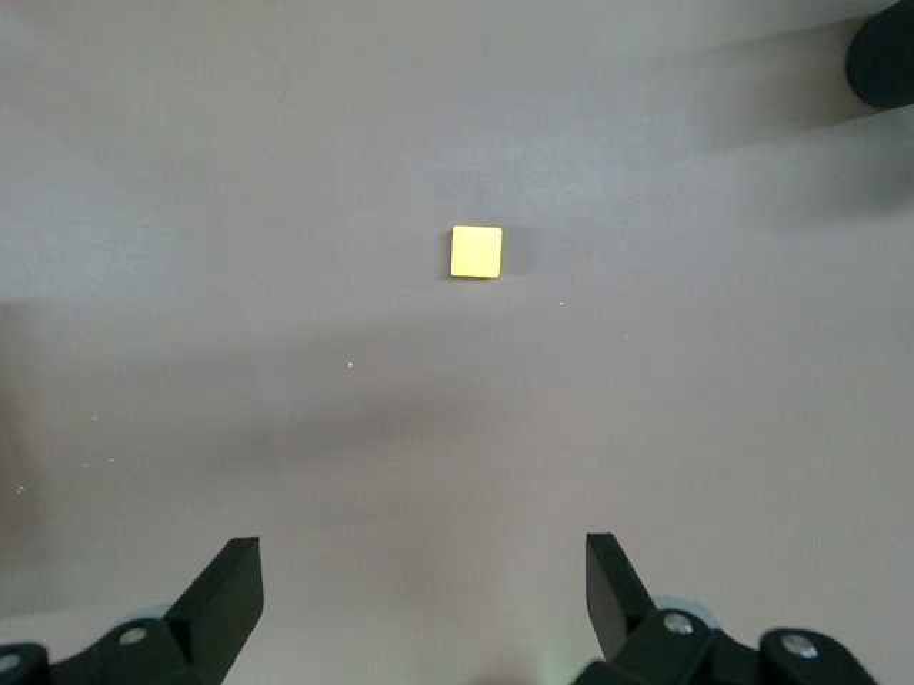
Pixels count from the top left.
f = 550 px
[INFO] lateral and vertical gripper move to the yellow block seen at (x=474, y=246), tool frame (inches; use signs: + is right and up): [1.2, 4.5]
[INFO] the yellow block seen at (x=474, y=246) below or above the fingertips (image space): above
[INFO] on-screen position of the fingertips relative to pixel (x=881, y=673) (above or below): above
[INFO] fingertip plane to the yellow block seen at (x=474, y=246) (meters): 0.422
